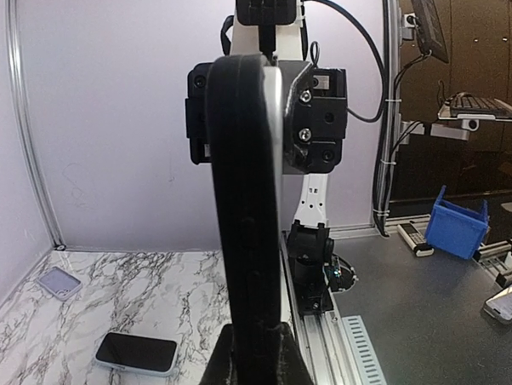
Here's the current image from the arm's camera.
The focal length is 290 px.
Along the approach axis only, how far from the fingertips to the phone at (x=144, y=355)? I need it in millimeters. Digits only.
189
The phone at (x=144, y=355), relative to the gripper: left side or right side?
left
